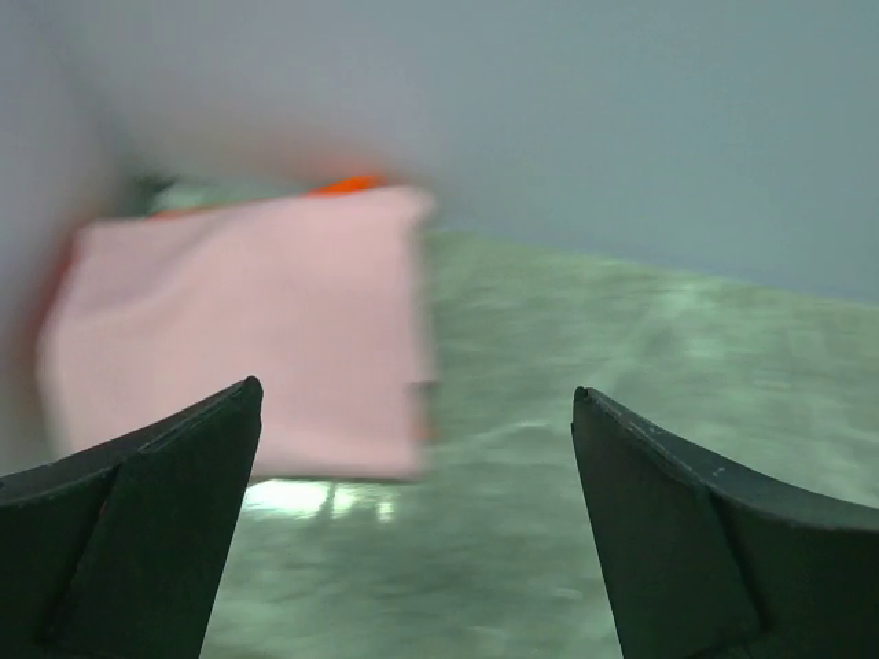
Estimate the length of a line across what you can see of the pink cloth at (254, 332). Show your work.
True size: about 23.7 cm
Edge pixels: (43, 332), (422, 332)
Apparent size = 422 - 43 = 379 px
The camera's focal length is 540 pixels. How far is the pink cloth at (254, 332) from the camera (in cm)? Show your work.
Depth = focal length * true size / apparent size = 540 * 23.7 / 379 = 33.8 cm
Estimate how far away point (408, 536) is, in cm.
37.9
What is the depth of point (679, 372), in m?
0.451
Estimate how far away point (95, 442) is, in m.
0.320
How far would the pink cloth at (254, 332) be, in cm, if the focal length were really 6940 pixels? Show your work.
Depth = focal length * true size / apparent size = 6940 * 23.7 / 379 = 434.0 cm
